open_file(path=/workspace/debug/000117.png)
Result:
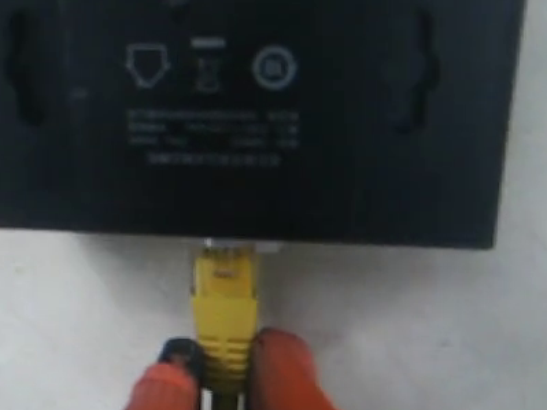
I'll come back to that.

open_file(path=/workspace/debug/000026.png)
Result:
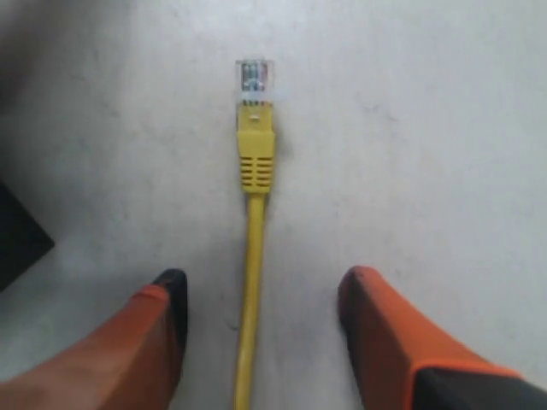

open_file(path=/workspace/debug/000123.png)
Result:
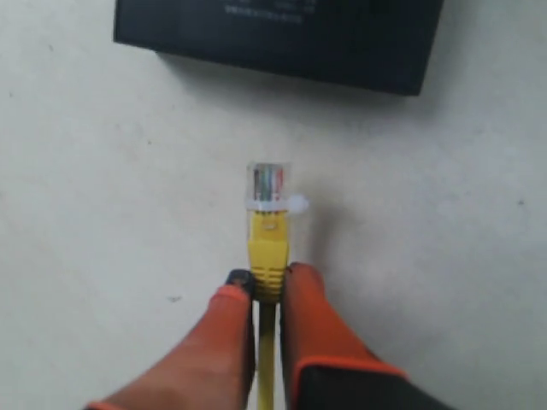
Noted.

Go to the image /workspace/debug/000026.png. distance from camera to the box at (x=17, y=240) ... 12 centimetres
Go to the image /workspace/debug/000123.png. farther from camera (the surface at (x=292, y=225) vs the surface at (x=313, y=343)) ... The surface at (x=292, y=225)
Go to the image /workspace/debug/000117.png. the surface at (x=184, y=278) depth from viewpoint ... 14 centimetres
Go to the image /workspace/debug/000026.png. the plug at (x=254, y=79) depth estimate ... 12 centimetres
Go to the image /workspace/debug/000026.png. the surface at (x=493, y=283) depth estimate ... 13 centimetres
